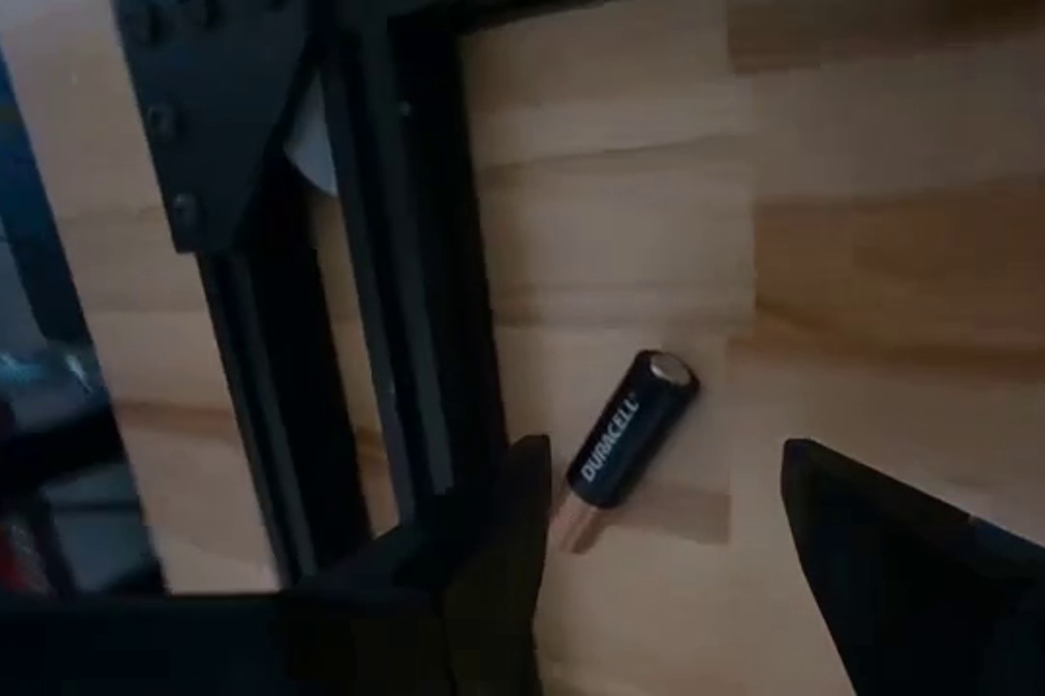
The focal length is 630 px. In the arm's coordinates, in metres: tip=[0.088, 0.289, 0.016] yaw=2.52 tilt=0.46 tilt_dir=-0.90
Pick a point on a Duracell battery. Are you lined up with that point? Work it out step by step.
Duracell battery: pixel (656, 389)
Going straight down, the gripper lands at: (697, 431)
Offset right in the picture ≈ -0.006 m
Offset up in the picture ≈ 0.010 m
Picture right, in the arm's axes = (cos(yaw), sin(yaw)) = (cos(2.52), sin(2.52)) = (-0.813, 0.582)
Picture up, in the arm's axes = (-sin(yaw), cos(yaw)) = (-0.582, -0.813)
Move = offset right · picture right + offset up · picture up = -0.006 · (-0.813, 0.582) + 0.010 · (-0.582, -0.813) = (-0.001, -0.012) m
Goal = tip + move = (0.088, 0.289) + (-0.001, -0.012) = (0.087, 0.277) m
Length of the move = √((-0.001)² + (-0.012)²) = 0.012 m
Lined up (within 0.02 m)? 0.012 < 0.02, so yes
